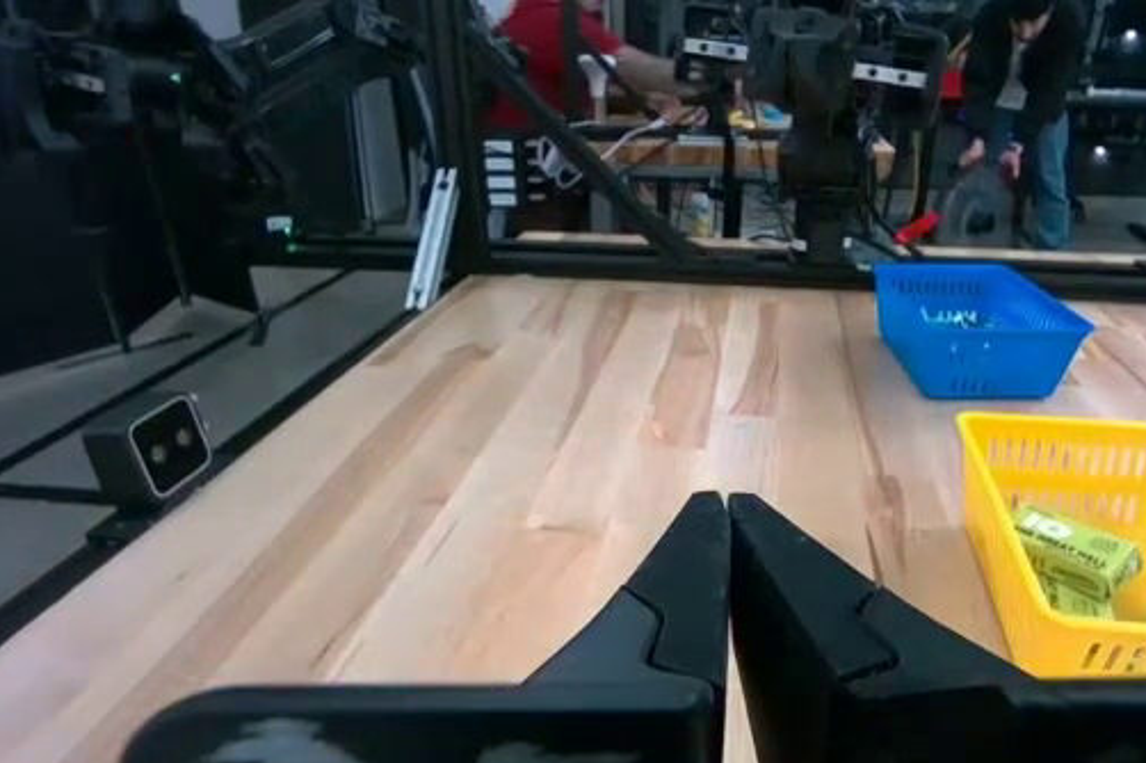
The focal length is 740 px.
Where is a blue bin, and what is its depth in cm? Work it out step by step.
Pixel: (985, 339)
Opposite edges: (882, 331), (1092, 331)
Span in pixels = 1092 - 882 = 210 px
Physical span ≈ 14.2 cm
Depth = focal length * physical span / span in pixels = 740 * 14.2 / 210 = 50.0 cm
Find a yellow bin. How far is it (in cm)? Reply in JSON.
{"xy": [1138, 478], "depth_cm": 35.5}
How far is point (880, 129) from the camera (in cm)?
53.4
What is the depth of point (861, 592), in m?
0.07
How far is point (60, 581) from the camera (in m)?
0.33
